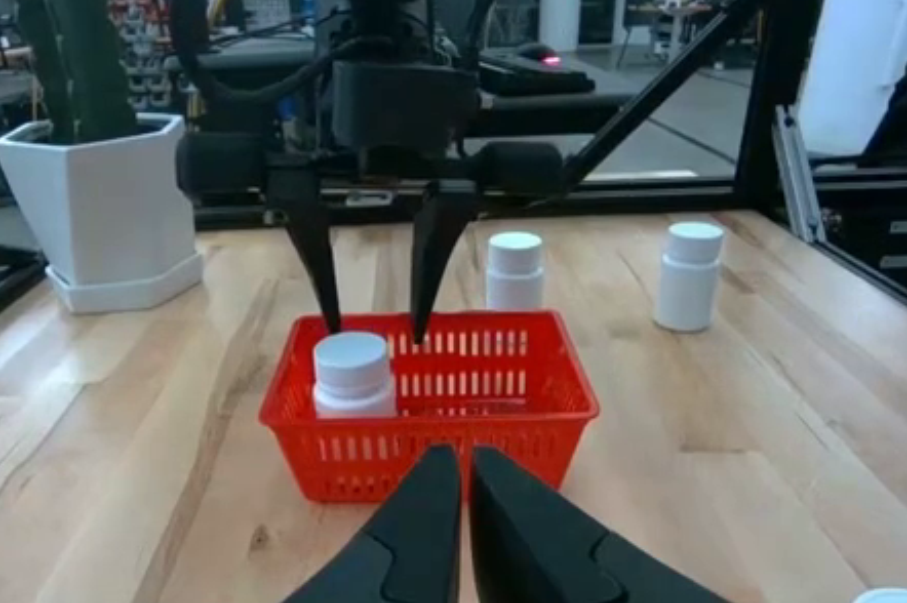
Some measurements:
**Question:** The gripper won't move. Which way, right or left in this image, does the red basket at (491, 384) have to travel to get in line with it? Answer in JSON.
**Answer:** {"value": "left"}

**Question:** If the red basket at (491, 384) marks the destination, how far should the white-capped bottle at (514, 269) travel left/right, up/down and forward/back as the camera sees it? [centimeters] A rough figure will do. Positive means right and up and forward. Answer in JSON.
**Answer:** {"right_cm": -2, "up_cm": -8, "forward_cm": -5}

